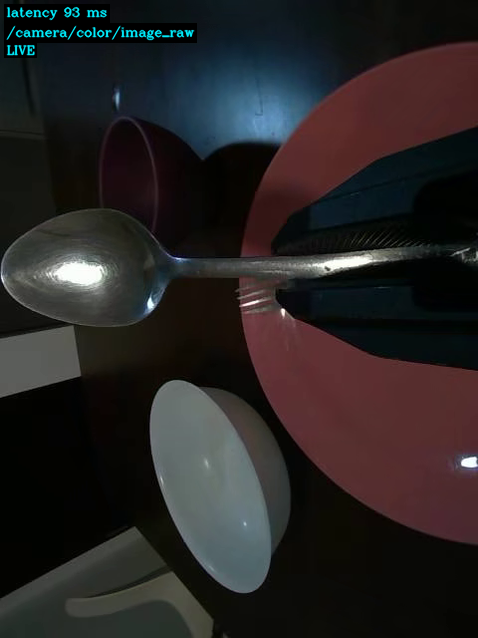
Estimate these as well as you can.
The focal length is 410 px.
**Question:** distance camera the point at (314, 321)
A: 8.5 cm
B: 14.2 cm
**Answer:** A: 8.5 cm

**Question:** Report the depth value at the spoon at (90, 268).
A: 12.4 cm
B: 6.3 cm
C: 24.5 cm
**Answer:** A: 12.4 cm

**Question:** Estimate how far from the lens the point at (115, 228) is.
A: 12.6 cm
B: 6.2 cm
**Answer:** A: 12.6 cm

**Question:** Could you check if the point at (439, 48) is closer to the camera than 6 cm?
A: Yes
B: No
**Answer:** B: No

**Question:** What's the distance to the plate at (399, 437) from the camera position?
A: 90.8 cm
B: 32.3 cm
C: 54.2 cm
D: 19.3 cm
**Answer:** D: 19.3 cm

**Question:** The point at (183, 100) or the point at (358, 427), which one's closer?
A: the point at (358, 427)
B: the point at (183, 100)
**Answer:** A: the point at (358, 427)

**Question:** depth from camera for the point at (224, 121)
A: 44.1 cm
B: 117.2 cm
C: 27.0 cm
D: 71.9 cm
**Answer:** C: 27.0 cm

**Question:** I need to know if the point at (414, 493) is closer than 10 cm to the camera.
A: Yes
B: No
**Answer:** B: No

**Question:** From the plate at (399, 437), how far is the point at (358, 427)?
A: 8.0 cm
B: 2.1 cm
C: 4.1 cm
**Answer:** B: 2.1 cm

